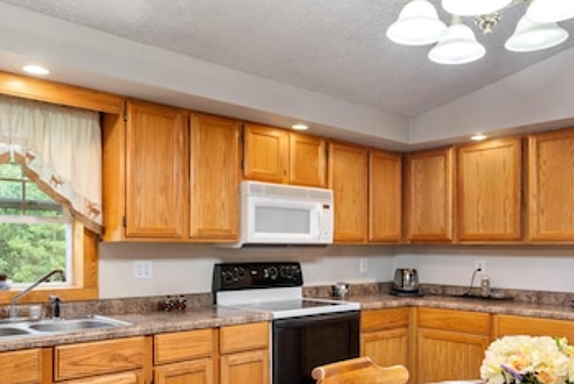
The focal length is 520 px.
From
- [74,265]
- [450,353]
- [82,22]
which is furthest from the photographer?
[450,353]

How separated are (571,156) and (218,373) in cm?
271

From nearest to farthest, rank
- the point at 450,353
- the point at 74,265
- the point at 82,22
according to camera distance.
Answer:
the point at 82,22, the point at 74,265, the point at 450,353

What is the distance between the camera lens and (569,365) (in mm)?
1279

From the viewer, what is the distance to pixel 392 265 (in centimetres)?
486

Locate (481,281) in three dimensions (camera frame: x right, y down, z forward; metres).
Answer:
(1.61, 0.75, 4.21)

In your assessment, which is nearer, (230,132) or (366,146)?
(230,132)

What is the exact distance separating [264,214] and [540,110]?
78.0 inches

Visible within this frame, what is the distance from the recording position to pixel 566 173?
3522 millimetres

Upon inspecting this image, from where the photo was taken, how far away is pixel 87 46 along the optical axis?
2605mm

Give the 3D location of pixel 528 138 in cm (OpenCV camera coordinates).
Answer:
(174, -37, 375)

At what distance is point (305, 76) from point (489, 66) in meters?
1.27

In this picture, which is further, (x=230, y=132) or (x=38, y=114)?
(x=230, y=132)

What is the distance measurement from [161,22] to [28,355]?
5.54 feet

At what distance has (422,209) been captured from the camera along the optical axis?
437cm

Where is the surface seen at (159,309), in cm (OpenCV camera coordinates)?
(-80, 75, 322)

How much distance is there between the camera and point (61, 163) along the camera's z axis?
292 centimetres

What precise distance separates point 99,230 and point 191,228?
0.52m

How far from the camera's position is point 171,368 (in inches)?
104

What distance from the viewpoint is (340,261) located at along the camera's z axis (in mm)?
4398

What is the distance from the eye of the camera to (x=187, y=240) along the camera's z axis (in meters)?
3.15

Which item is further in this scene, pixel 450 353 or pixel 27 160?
pixel 450 353

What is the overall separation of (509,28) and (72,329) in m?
3.00
